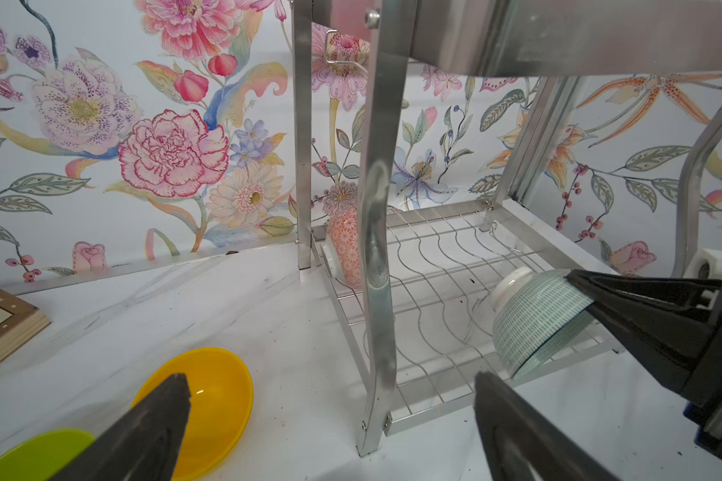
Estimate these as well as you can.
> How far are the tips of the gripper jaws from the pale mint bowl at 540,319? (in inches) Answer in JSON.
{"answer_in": 8.1}
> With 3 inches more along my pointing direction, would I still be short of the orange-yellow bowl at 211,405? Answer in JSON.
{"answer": true}
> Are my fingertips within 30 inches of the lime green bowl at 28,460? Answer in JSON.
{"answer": true}
